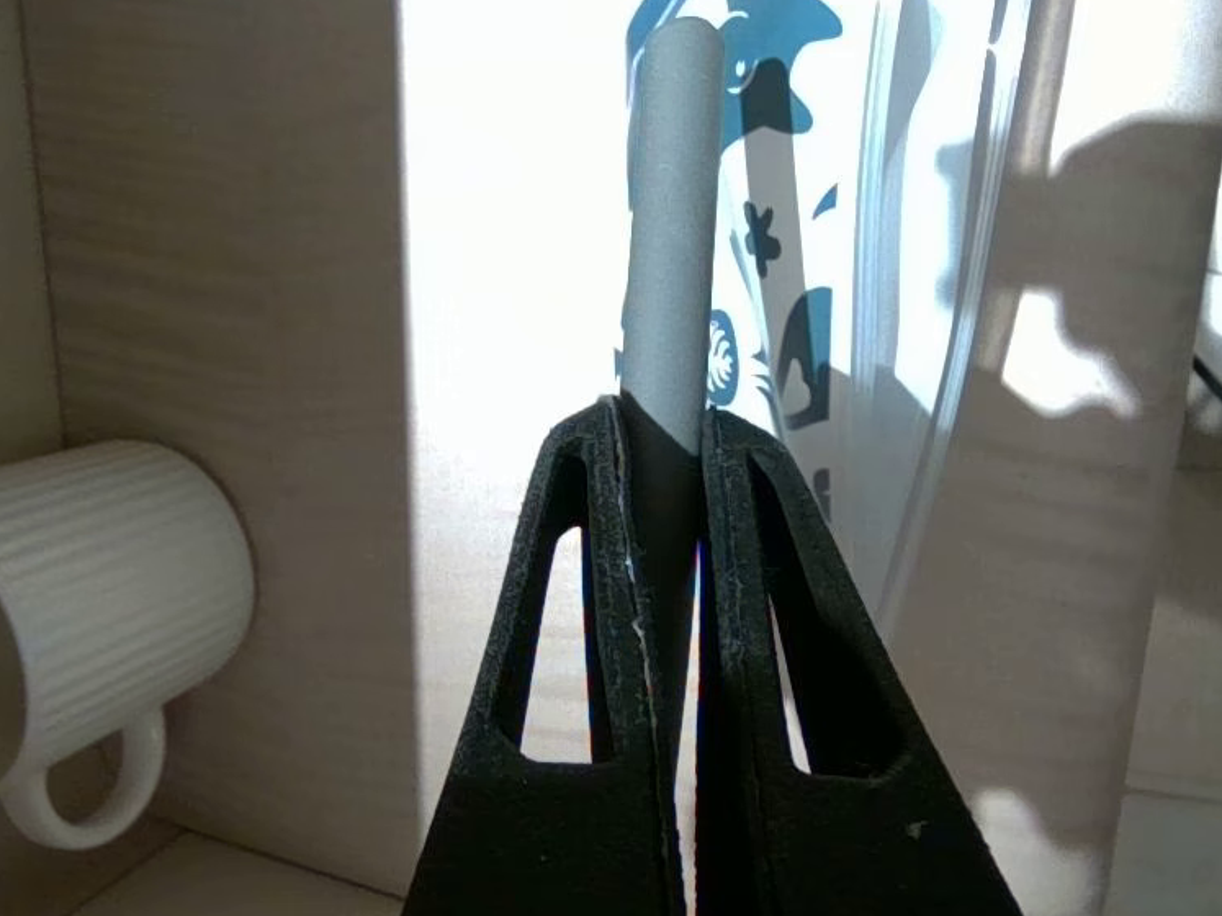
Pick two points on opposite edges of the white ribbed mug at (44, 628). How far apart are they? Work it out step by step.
Physical size ≈ 12.2 cm
Edge pixels: (6, 467), (96, 844)
Size in pixels = sqrt((96 - 6)^2 + (844 - 467)^2) = 388 px
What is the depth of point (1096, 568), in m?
0.262
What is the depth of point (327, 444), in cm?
34.0
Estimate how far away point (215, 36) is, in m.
0.322
